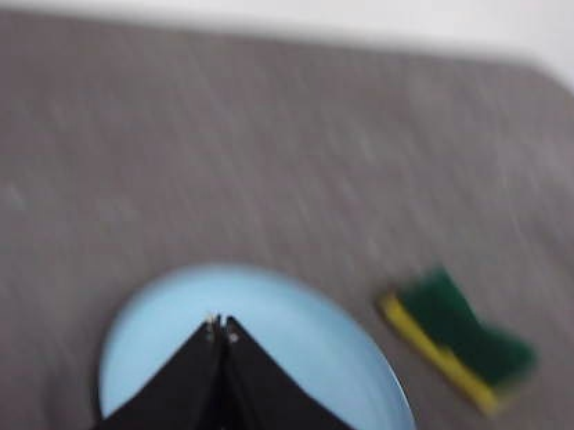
Question: Which way should the sponge be pushed to move it toward the middle of the photo, right or left?
Answer: Left.

Question: Which half of the photo would a careless crop have to discard to lose the sponge, left or right?
Answer: Right.

